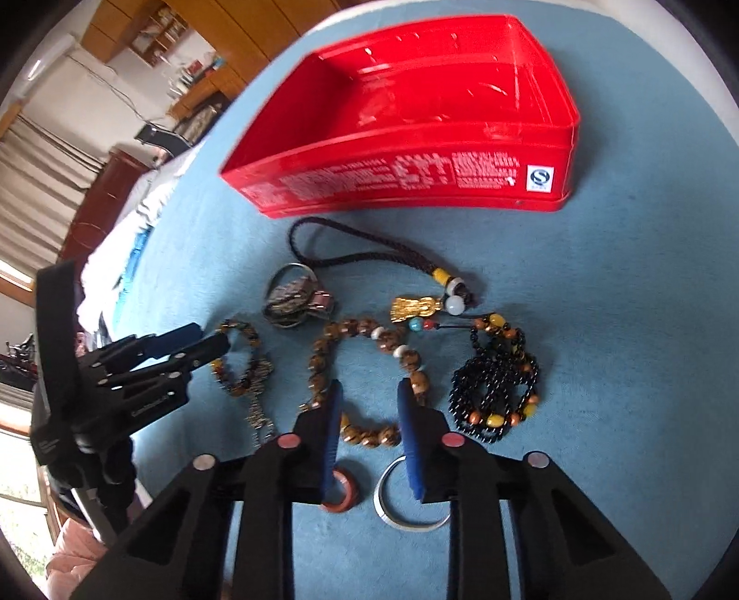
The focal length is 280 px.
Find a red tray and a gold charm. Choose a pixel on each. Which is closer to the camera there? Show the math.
Red tray: pixel (457, 111), depth ≈ 19.2 cm
Gold charm: pixel (404, 309), depth ≈ 15.7 cm
Compare the depths: 15.7 < 19.2
Answer: gold charm
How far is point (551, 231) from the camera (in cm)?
13.8
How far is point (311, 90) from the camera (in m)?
0.247
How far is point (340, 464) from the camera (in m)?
0.147
